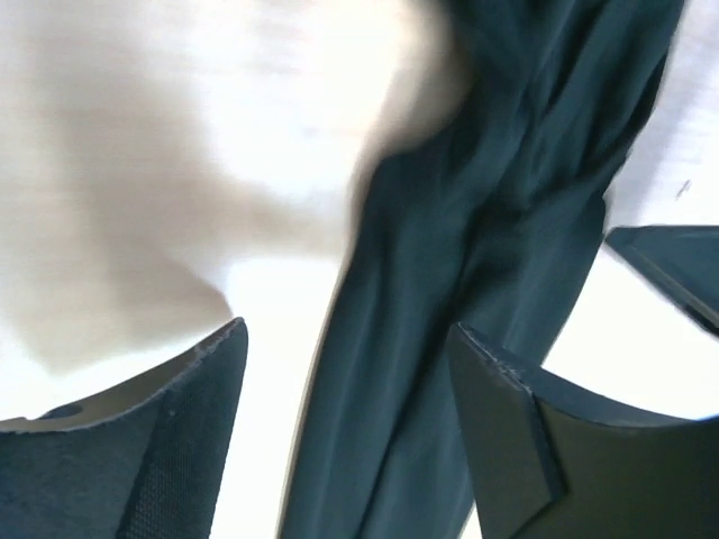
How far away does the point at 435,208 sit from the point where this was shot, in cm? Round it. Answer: 18cm
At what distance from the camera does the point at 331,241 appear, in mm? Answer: 162mm
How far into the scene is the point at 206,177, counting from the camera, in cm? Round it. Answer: 13cm
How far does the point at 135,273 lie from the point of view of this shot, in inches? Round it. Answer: 5in
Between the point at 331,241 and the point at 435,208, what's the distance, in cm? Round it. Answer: 5cm
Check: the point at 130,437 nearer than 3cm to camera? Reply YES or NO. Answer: NO
